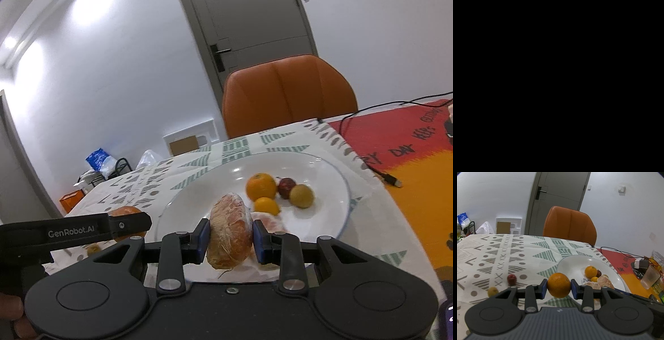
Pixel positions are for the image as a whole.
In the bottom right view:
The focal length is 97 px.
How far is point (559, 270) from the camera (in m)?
0.237
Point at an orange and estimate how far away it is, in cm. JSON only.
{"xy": [558, 285], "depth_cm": 12.2}
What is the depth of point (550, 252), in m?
0.353
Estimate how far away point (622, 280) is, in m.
0.292
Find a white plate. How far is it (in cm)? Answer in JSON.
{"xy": [569, 262], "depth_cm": 28.3}
